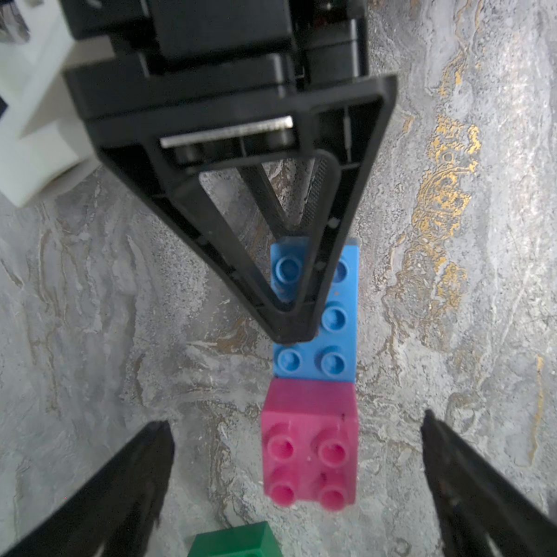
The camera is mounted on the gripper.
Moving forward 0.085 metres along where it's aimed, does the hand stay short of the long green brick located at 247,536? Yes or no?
no
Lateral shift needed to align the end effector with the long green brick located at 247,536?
left 0.037 metres
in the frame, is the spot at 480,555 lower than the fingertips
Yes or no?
yes
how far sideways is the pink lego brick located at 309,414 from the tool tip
right 0.003 metres
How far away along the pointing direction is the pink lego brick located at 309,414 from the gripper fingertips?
approximately 0.005 metres
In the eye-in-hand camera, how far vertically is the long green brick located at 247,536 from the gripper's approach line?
down 0.180 metres
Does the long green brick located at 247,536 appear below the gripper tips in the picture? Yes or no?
yes
